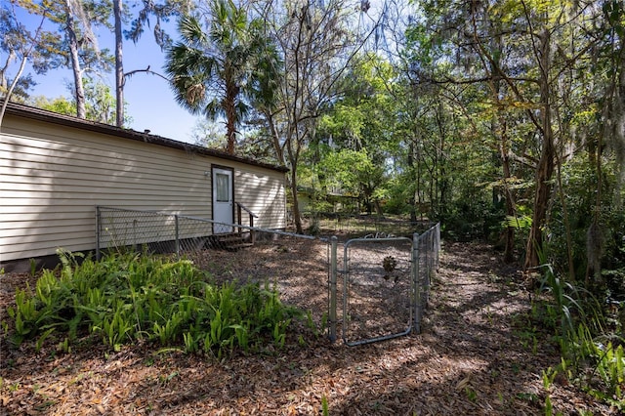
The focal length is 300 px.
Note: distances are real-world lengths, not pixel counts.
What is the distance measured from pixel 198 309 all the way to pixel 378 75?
12722mm

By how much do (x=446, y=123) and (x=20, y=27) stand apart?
13.9m

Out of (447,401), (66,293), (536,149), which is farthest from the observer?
(536,149)

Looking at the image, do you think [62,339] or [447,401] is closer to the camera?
[447,401]

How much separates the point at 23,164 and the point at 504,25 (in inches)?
328

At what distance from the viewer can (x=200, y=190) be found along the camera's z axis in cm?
805

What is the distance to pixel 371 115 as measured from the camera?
51.3ft

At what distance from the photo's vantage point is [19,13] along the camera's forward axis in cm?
645

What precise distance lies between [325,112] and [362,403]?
46.5ft

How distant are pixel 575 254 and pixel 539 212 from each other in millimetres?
879

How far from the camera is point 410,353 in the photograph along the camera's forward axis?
2.99m

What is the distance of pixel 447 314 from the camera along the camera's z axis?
422 centimetres

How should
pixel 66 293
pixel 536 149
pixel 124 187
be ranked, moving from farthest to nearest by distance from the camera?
1. pixel 536 149
2. pixel 124 187
3. pixel 66 293

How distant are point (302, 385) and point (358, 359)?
0.65 m

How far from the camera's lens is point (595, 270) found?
386 centimetres

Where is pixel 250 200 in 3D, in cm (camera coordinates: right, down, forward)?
(-204, -24, 978)

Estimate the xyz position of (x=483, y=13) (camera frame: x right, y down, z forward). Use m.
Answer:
(2.89, -3.29, 5.02)

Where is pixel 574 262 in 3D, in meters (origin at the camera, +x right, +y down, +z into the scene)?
(4.43, 0.92, 5.03)

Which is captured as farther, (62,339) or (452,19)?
(452,19)

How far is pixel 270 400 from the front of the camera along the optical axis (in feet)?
7.20

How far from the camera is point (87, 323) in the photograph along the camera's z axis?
3113 mm

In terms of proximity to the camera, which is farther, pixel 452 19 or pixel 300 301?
pixel 452 19

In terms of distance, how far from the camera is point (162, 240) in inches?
274
